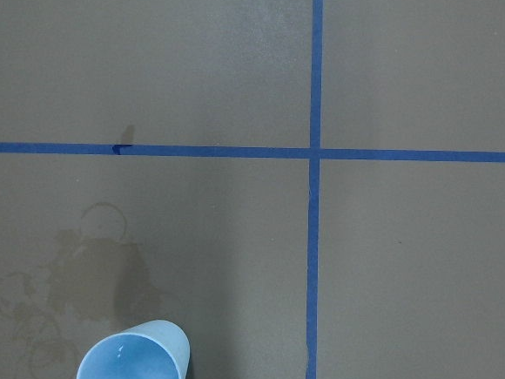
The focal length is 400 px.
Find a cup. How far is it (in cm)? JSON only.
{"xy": [133, 372], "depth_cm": 36.1}
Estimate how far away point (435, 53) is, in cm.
39.0
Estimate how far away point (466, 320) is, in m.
0.380
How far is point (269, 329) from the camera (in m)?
0.377
